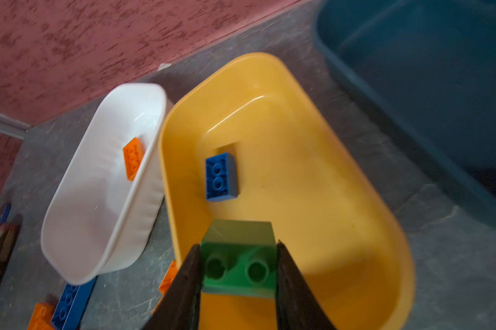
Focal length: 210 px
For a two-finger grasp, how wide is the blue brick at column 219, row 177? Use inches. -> 1.5 in
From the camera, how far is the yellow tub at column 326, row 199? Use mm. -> 202 mm
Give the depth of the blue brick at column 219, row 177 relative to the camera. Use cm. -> 24.2 cm
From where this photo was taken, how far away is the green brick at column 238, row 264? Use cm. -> 8.4 cm
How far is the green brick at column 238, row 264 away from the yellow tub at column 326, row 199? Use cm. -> 14.7 cm
